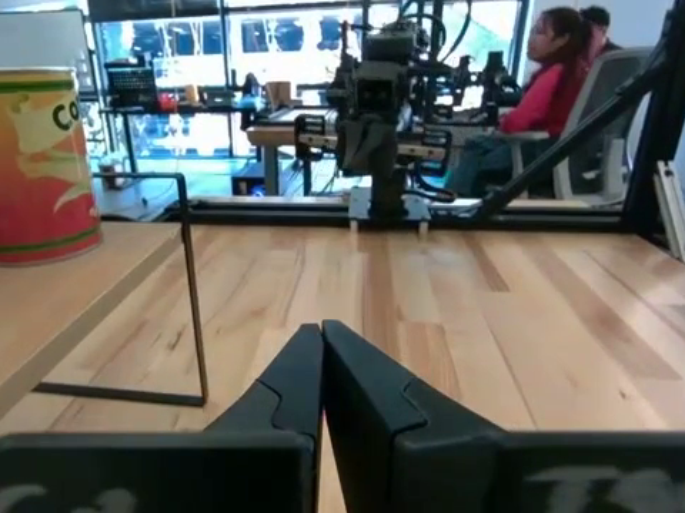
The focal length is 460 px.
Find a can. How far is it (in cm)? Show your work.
Pixel: (9, 107)
Opposite edges: (2, 69), (36, 263)
Size in pixels = sqrt((36 - 2)**2 + (263 - 69)**2) = 197 px
True size ~ 9.7 cm
Depth = focal length * true size / size in pixels = 460 * 9.7 / 197 = 22.6 cm
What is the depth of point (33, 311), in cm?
20.5
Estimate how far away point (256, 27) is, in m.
3.675
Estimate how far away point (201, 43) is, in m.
3.736
